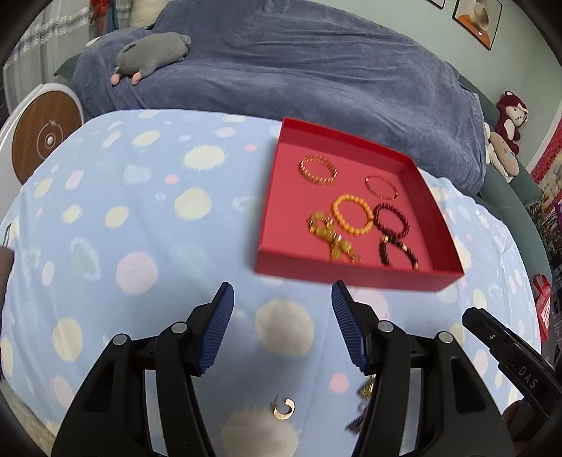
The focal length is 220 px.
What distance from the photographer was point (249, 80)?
0.696 metres

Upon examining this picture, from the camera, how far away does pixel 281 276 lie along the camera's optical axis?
0.646 feet

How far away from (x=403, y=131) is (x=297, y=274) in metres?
0.883

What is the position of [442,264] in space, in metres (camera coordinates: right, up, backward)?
(0.213, -0.048, -0.225)

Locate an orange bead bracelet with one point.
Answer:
(351, 214)

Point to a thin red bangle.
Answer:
(381, 187)

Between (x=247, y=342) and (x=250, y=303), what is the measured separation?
1.42 inches

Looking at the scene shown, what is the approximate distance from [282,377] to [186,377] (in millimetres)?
122

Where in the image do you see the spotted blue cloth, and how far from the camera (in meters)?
(147, 218), 0.210 meters

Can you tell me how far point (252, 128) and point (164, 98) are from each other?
614mm

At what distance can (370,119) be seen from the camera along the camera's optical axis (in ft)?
2.412

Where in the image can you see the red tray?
(351,272)

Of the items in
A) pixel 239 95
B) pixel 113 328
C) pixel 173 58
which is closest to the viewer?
pixel 113 328

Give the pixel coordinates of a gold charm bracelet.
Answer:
(331, 239)

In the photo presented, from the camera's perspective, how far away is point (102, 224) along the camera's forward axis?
0.190 meters

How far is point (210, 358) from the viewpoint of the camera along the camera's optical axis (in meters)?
0.074

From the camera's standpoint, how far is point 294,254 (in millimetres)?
162

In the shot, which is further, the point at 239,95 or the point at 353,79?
the point at 353,79

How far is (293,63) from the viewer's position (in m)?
0.862

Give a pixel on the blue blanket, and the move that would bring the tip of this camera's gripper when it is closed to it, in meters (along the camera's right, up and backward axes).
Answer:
(316, 69), offset (0.176, 0.836, -0.738)

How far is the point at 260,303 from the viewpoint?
0.182m

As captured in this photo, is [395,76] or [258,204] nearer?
[258,204]

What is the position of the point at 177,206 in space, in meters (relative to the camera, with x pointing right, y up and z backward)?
(-0.119, 0.025, -0.228)
